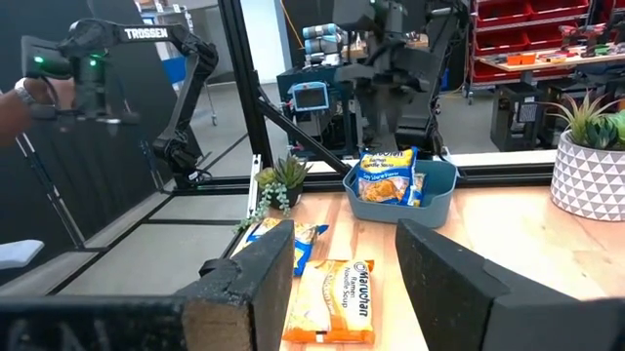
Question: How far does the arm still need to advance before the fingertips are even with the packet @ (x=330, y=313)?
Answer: 0.216 meters

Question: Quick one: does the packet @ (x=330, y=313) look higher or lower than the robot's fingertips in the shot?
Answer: lower

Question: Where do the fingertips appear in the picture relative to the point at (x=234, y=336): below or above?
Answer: above

